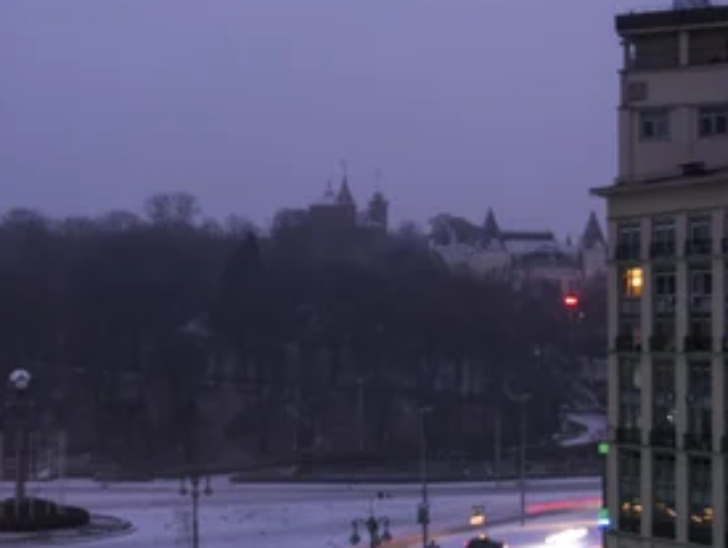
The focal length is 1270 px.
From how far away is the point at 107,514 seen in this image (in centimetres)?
7267

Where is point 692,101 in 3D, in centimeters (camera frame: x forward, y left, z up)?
(4497, -1169, 611)

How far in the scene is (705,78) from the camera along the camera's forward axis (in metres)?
44.9

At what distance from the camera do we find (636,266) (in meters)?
44.4

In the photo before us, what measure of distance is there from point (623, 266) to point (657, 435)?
616 cm

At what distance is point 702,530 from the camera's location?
41.4 meters

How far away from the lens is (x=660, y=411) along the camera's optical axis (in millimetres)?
43478

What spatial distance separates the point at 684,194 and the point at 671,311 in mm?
4033

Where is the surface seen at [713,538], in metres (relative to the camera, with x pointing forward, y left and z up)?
(40.81, -11.45, -8.67)

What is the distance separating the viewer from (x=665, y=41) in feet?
151

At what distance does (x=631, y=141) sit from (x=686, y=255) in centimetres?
559

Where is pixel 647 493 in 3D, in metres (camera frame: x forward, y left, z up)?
(43.32, -9.82, -7.62)

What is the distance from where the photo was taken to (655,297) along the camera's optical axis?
144 ft

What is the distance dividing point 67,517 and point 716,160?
39915mm

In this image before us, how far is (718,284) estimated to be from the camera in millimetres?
41327

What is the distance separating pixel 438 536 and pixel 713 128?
1217 inches

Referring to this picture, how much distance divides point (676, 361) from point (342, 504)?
38800 millimetres

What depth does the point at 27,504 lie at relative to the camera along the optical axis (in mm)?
67904
